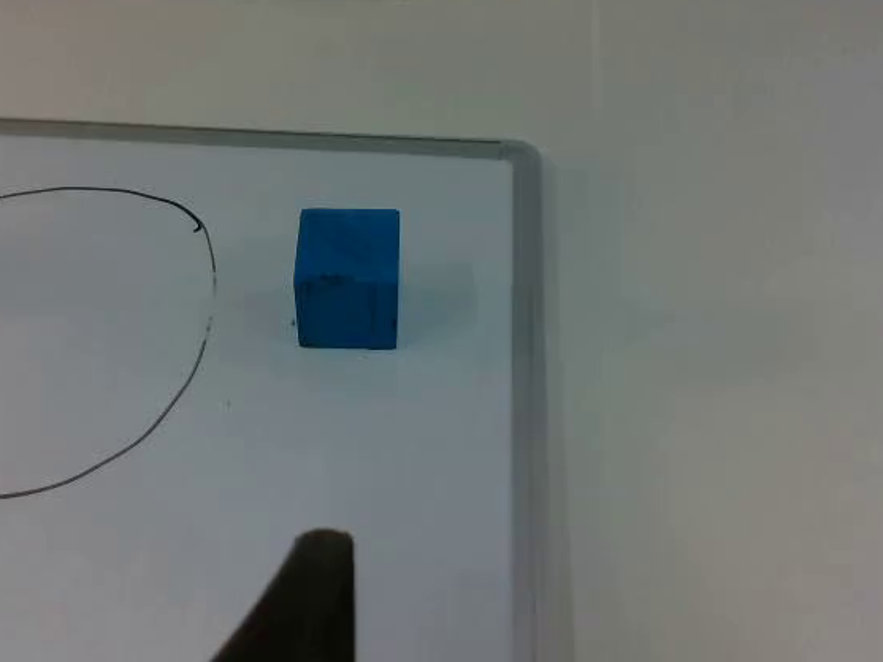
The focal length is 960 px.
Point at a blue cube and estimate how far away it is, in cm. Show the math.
Position in the image: (351, 281)
Edge pixels: (345, 347), (348, 209)
Size in the image = √((348 − 345)² + (347 − 209)²) = 138 px
True size ≈ 6.7 cm
Distance = focal length × true size ÷ size in the image = 960 × 6.7 ÷ 138 = 46.6 cm
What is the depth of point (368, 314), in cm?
45.5
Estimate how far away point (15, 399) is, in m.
0.46
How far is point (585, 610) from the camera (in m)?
0.39
